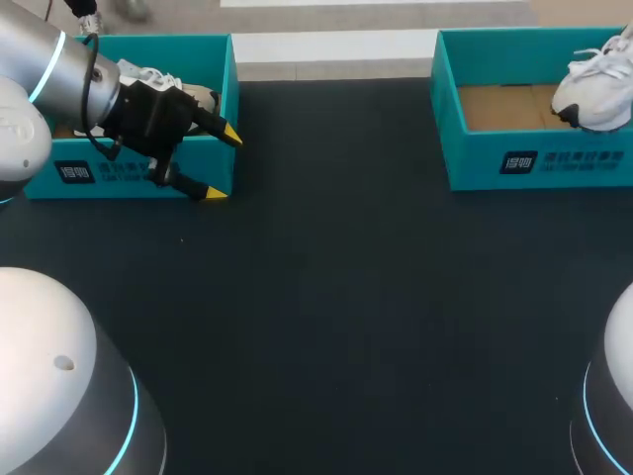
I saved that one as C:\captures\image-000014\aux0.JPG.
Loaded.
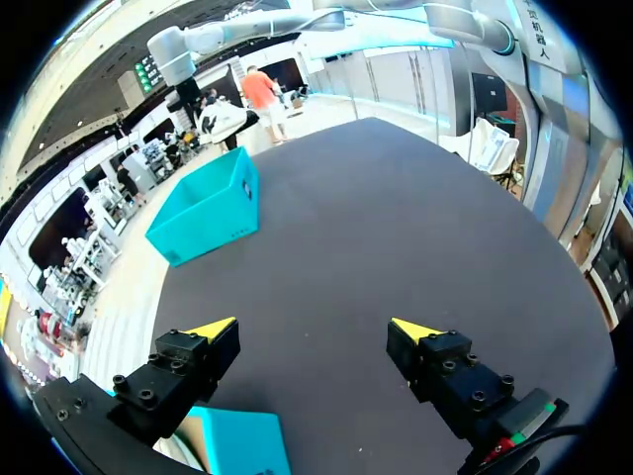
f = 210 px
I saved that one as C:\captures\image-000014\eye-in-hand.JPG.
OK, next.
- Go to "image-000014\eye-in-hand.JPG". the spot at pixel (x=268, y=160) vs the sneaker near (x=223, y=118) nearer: The sneaker near (x=223, y=118).
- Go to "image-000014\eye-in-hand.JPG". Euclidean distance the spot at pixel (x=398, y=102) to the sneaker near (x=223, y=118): 4.48 metres.
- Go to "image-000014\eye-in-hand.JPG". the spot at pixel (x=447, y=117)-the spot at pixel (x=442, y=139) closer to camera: The spot at pixel (x=442, y=139).
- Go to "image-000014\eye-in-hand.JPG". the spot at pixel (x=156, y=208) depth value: 3.70 metres.
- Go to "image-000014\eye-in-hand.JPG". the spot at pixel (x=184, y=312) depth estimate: 0.39 metres.
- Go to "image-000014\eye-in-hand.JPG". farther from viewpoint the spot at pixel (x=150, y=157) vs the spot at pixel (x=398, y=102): The spot at pixel (x=150, y=157).
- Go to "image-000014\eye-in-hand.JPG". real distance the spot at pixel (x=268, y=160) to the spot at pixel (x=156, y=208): 4.41 metres.
